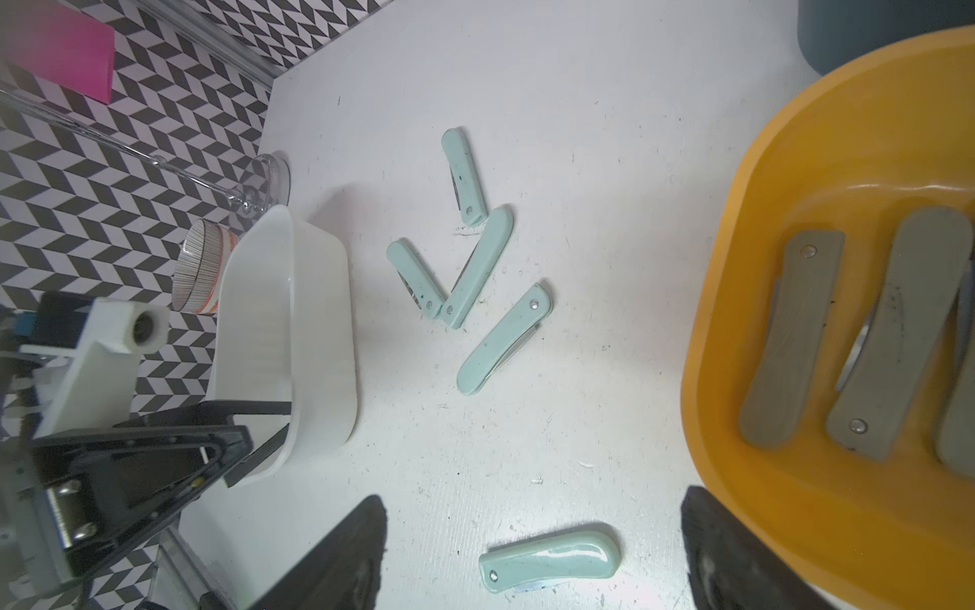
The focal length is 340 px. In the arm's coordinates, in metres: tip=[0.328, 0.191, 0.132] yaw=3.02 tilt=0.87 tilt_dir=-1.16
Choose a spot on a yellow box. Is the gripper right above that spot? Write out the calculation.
Yellow box: pixel (772, 187)
Where the gripper would land: (618, 458)
Offset right in the image: about 0.085 m
Offset up in the image: about 0.116 m
Image right, in the arm's axes = (cos(yaw), sin(yaw)) = (cos(3.02), sin(3.02)) = (-0.993, 0.121)
Image up, in the arm's axes = (-sin(yaw), cos(yaw)) = (-0.121, -0.993)
Move = offset right * image right + offset up * image up = 0.085 * (-0.993, 0.121) + 0.116 * (-0.121, -0.993) = (-0.098, -0.105) m
Target = tip + move = (0.328, 0.191) + (-0.098, -0.105) = (0.230, 0.086) m
Distance to move = sqrt((-0.098)^2 + (-0.105)^2) = 0.144 m
Lined up (within 0.02 m)? 0.144 >= 0.02, so no
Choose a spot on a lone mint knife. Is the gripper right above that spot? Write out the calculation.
Lone mint knife: pixel (549, 560)
Where the gripper would land: (618, 458)
Offset right in the image: about -0.043 m
Offset up in the image: about -0.057 m
Image right, in the arm's axes = (cos(yaw), sin(yaw)) = (cos(3.02), sin(3.02)) = (-0.993, 0.121)
Image up, in the arm's axes = (-sin(yaw), cos(yaw)) = (-0.121, -0.993)
Move = offset right * image right + offset up * image up = -0.043 * (-0.993, 0.121) + (-0.057) * (-0.121, -0.993) = (0.050, 0.051) m
Target = tip + move = (0.328, 0.191) + (0.050, 0.051) = (0.378, 0.242) m
Distance to move = sqrt(0.050^2 + 0.051^2) = 0.071 m
Lined up (within 0.02 m)? 0.071 >= 0.02, so no
